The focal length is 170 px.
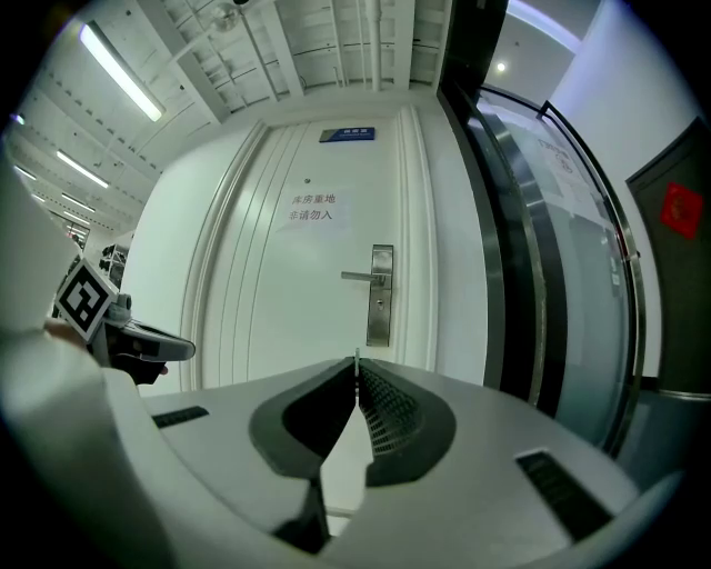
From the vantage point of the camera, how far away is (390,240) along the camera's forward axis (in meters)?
0.60

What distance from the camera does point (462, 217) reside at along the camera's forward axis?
0.56 meters

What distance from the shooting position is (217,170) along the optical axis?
0.76m

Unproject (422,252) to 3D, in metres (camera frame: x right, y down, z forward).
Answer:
(0.213, -0.092, 0.528)

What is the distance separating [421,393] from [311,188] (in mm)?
812

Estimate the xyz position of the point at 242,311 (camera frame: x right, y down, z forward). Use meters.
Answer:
(-0.454, 0.122, 0.581)

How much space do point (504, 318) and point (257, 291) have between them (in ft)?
2.80

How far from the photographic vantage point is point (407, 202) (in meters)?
0.59

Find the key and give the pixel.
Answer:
[358, 356]

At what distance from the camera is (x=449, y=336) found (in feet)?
1.55

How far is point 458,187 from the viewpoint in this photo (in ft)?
1.95

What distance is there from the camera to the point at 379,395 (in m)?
0.08

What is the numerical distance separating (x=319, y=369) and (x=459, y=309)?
532 millimetres

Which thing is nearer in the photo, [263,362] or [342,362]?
[342,362]

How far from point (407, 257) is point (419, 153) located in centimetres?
52.1

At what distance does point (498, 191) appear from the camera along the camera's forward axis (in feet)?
1.56

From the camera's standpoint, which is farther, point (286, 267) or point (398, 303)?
point (286, 267)

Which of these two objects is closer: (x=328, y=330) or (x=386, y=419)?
(x=386, y=419)
